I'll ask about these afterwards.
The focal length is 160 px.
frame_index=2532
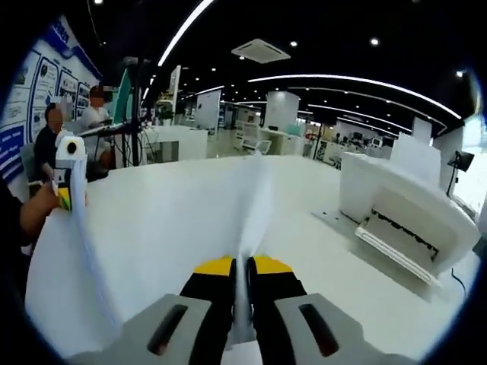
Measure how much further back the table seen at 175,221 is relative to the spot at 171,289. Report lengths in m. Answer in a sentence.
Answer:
Compared with the spot at 171,289, the table seen at 175,221 is farther from the lens by 0.117 m.
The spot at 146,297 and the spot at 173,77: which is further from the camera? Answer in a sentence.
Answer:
Between the spot at 173,77 and the spot at 146,297, the one that lies farther from the camera is the spot at 173,77.
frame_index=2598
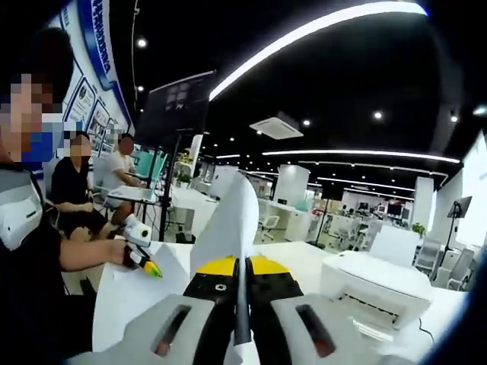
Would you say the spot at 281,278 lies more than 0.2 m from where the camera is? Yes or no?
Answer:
No.
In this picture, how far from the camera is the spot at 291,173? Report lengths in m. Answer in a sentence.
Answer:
The spot at 291,173 lies at roughly 5.379 m from the camera.
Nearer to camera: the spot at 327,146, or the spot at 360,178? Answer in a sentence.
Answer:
When the spot at 327,146 and the spot at 360,178 are compared by distance to the camera, the closer is the spot at 327,146.
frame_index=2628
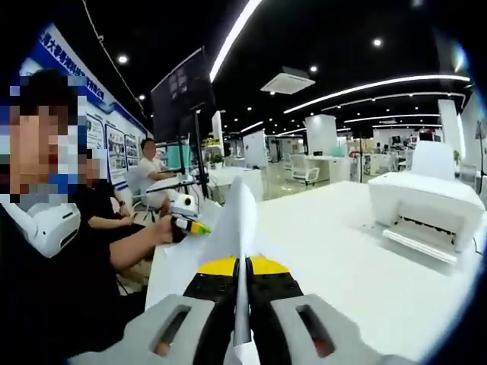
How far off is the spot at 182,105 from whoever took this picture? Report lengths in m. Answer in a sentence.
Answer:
The depth at the spot at 182,105 is 0.796 m.
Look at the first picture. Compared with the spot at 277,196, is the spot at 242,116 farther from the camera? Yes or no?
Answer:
Yes.
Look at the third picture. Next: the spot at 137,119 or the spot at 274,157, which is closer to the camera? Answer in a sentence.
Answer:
Out of the spot at 137,119 and the spot at 274,157, closest to the camera is the spot at 137,119.
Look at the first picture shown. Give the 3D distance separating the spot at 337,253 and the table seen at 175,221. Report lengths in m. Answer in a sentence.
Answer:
The real-world distance between the spot at 337,253 and the table seen at 175,221 is approximately 0.280 m.
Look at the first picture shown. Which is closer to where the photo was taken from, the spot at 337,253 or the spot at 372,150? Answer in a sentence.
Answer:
From the camera's viewpoint, the closer of the spot at 337,253 and the spot at 372,150 is the spot at 337,253.
